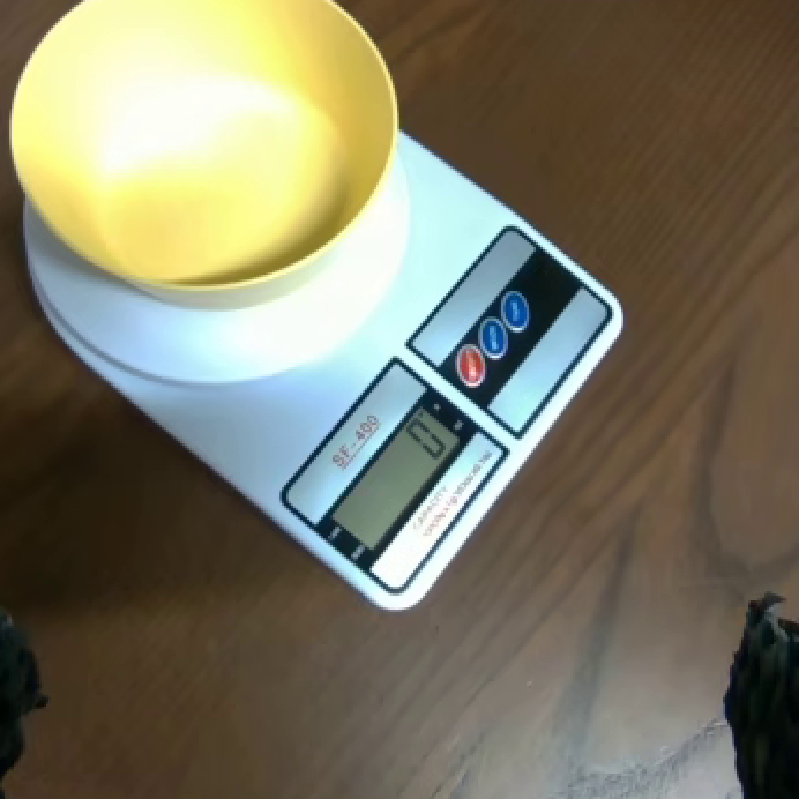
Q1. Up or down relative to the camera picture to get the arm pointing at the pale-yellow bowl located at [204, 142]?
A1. In the picture, up.

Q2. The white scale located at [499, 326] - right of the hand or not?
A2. yes

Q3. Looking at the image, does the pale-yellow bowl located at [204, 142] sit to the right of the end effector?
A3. no

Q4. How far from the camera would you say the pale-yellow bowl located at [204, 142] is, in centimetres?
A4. 28 centimeters, roughly.

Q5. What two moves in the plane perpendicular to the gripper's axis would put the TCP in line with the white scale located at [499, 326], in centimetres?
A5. Move 4 centimeters right and 3 centimeters down.

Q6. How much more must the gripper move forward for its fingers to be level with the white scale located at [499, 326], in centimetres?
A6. The white scale located at [499, 326]: 20 centimeters.

